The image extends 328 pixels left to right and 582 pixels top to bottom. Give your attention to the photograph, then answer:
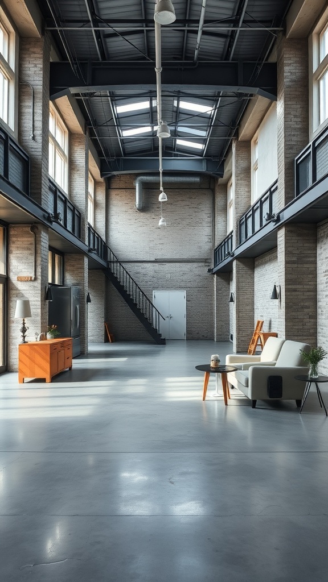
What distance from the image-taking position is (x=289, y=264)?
9.88 metres

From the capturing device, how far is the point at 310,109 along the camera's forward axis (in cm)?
1002

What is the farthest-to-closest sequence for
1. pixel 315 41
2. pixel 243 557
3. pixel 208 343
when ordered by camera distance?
pixel 208 343, pixel 315 41, pixel 243 557

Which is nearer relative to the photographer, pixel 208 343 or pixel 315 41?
pixel 315 41

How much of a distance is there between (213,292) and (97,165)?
8197 mm

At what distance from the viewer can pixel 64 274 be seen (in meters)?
15.3

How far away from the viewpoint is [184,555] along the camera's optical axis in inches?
107

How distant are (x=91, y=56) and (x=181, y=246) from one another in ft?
38.4

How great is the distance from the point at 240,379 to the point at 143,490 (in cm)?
389

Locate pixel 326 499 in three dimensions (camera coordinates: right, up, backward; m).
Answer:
(1.28, -1.64, -3.51)

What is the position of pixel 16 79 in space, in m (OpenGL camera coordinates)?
(-3.35, 4.81, -10.13)

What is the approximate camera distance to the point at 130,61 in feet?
36.3

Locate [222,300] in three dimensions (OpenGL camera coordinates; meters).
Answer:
(2.80, -0.48, -21.41)

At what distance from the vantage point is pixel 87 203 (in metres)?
15.6

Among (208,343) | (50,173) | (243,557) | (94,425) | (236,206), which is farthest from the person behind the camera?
(208,343)

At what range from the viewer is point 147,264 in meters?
22.2

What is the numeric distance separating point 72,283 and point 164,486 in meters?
12.1

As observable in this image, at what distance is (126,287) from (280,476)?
1846 centimetres

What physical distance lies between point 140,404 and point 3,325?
462 cm

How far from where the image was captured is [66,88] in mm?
11312

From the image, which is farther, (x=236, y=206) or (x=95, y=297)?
(x=95, y=297)

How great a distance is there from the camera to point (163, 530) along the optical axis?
3.03 meters

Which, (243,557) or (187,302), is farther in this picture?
(187,302)
